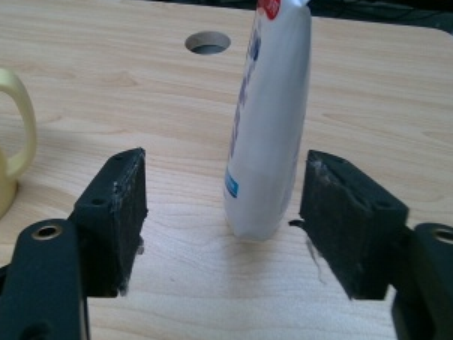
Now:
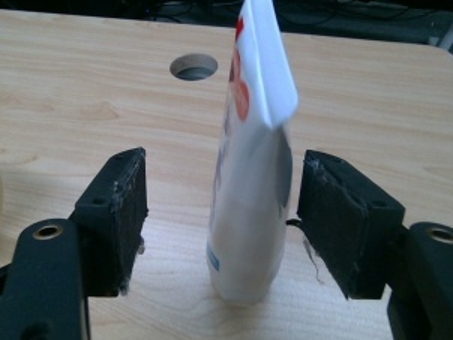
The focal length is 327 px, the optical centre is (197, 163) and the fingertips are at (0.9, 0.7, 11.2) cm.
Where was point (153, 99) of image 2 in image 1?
[170, 70]
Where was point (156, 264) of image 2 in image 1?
[176, 206]
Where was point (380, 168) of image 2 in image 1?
[381, 131]
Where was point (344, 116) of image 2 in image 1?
[349, 87]
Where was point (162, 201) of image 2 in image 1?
[180, 155]
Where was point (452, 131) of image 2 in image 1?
[450, 101]
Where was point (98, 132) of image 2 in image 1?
[118, 97]
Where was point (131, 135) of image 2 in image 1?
[149, 100]
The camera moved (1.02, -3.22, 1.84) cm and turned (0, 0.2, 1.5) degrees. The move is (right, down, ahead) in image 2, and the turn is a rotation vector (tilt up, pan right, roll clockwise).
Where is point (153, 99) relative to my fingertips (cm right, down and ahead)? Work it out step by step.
Match in image 1: (170, 70)
Lens distortion: small
Corrected for the turn = (170, 70) rotated by (0, -0.2, -1.5) degrees = (166, 71)
Shift in y = 71 - 99 = -28 px
Pixels from centre = 71 - 163 = -92 px
Depth = (focal length * move down - pixels from centre * move ahead) / shift = (327 * (-3.22) - (-92) * 1.84) / (-28) = (-1052.94 - (-169.28)) / (-28) = -883.66 / (-28) = 31.6 cm
Right of the camera = (x - centre x) * depth / focal length = (153 - 197) * 31.6 / 327 = -4.3 cm
Down from the camera = (y - centre y) * depth / focal length = (99 - 163) * 31.6 / 327 = -6.2 cm
From the fingertips = (right, down, depth) - fingertips = (-4.3, -6.2, 31.6) - (0.9, 0.7, 11.2) = (-5.2, -6.9, 20.4) cm
Between the fingers? no
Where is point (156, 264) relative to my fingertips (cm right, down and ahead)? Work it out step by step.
Match in image 1: (176, 206)
Lens distortion: small
Corrected for the turn = (176, 206) rotated by (0, -0.2, -1.5) degrees = (176, 207)
Shift in y = 207 - 264 = -57 px
Pixels from centre = 207 - 163 = 44 px
Depth = (focal length * move down - pixels from centre * move ahead) / shift = (327 * (-3.22) - 44 * 1.84) / (-57) = (-1052.94 - 80.96) / (-57) = -1133.9 / (-57) = 19.9 cm
Right of the camera = (x - centre x) * depth / focal length = (156 - 197) * 19.9 / 327 = -2.5 cm
Down from the camera = (y - centre y) * depth / focal length = (264 - 163) * 19.9 / 327 = 6.1 cm
From the fingertips = (right, down, depth) - fingertips = (-2.5, 6.1, 19.9) - (0.9, 0.7, 11.2) = (-3.4, 5.4, 8.7) cm
Between the fingers? no
